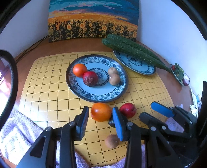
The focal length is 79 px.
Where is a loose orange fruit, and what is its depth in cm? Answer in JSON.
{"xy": [101, 111], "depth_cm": 11.9}
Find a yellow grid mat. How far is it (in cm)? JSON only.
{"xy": [51, 93], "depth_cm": 15.2}
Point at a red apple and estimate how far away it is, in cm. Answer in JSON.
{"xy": [127, 110], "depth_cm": 12.9}
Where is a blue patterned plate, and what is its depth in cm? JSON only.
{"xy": [120, 89], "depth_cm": 17.4}
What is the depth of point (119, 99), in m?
0.17
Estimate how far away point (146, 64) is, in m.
0.26
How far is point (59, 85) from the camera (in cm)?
16.6
